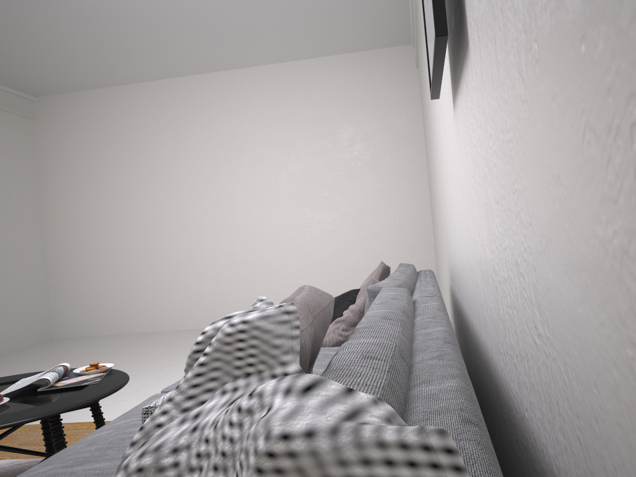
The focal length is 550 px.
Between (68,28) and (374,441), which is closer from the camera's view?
(374,441)

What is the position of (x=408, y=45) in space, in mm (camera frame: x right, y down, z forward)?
(817, -2316, 6588)

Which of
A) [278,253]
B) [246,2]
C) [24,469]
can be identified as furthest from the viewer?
[278,253]

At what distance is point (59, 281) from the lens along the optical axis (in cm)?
727

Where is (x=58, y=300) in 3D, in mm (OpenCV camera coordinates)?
(-3723, 810, 7283)

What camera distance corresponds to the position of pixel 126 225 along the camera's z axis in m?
7.13

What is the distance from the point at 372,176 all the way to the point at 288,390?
6.23 metres

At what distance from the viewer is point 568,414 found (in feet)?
1.93

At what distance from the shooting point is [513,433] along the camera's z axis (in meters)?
1.04

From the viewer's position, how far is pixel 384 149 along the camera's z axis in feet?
21.8

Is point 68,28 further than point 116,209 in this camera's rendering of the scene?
No

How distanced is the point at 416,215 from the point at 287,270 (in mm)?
1714

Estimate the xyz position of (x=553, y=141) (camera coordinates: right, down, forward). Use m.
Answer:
(0.21, -0.10, 0.55)

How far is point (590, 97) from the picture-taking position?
424mm

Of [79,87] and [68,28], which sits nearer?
[68,28]

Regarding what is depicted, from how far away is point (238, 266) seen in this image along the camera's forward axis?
6914 millimetres

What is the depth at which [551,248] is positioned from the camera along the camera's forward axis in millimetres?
595

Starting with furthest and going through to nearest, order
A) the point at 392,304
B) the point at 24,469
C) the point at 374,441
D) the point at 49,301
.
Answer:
the point at 49,301 → the point at 24,469 → the point at 392,304 → the point at 374,441

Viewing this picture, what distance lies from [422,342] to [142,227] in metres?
6.62

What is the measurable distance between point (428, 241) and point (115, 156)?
13.7 ft

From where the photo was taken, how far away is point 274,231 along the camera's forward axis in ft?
22.4

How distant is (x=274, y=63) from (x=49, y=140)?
318 cm

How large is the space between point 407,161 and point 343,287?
5.60 feet
